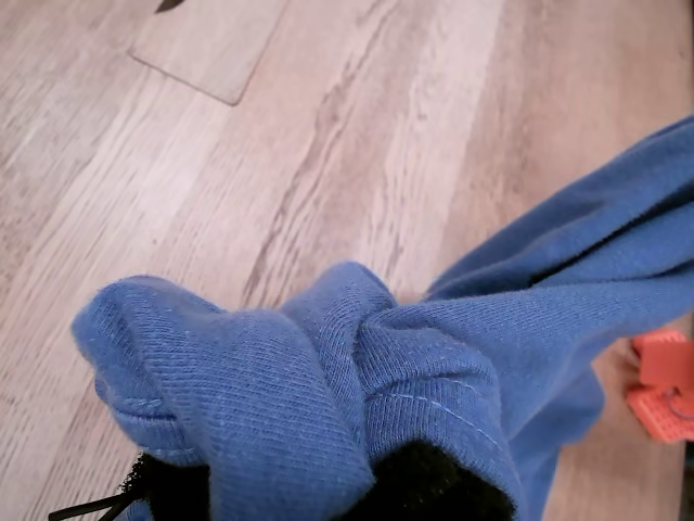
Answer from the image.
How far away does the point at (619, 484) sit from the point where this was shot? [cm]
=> Looks like 35.6 centimeters.
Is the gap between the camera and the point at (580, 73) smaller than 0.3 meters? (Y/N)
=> N
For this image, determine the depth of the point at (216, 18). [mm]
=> The depth is 322 millimeters.
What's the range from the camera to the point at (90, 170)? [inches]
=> The camera is 10.2 inches from the point at (90, 170).
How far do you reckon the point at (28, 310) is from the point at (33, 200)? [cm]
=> Roughly 7.2 centimeters in a straight line.
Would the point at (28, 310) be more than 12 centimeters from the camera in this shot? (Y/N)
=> Y
